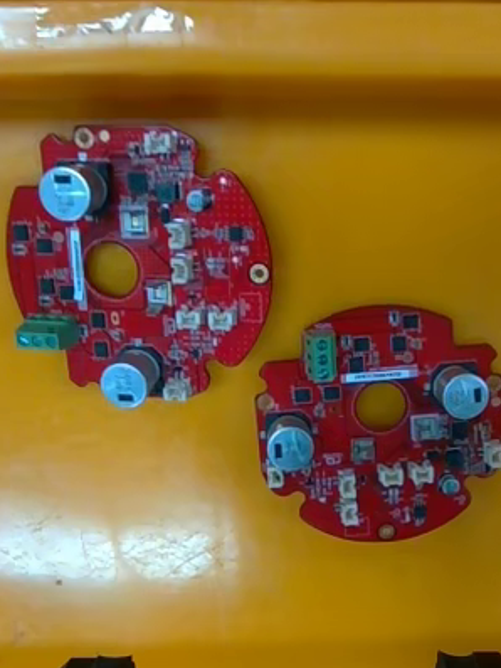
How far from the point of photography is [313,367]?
231 mm

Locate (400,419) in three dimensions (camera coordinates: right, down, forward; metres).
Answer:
(0.056, 0.032, 0.241)

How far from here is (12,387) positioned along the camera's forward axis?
24.7 centimetres

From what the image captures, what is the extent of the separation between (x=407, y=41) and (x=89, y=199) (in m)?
0.103

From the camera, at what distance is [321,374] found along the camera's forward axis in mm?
231

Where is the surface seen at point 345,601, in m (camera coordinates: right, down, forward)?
(0.041, 0.115, 0.276)

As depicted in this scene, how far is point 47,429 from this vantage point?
0.253 metres

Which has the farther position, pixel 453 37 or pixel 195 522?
pixel 195 522

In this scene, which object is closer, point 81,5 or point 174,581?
point 81,5

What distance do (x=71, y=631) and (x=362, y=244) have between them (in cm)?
20.6

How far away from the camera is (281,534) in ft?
0.870

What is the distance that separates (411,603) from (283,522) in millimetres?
70

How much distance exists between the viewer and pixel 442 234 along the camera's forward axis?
0.225 metres

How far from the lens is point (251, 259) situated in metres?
0.218

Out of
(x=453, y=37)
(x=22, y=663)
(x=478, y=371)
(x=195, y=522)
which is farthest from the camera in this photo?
(x=22, y=663)

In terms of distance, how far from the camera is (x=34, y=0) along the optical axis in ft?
0.489

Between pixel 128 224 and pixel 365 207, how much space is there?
79 millimetres

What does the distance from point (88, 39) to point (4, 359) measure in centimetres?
13.0

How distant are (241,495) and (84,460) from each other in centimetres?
6.2

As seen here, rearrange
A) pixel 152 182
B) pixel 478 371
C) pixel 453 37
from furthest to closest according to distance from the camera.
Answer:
pixel 478 371, pixel 152 182, pixel 453 37

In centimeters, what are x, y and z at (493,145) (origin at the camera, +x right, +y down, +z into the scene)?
(8.0, -6.2, 21.5)

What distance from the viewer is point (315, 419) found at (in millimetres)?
241

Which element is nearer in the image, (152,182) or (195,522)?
(152,182)
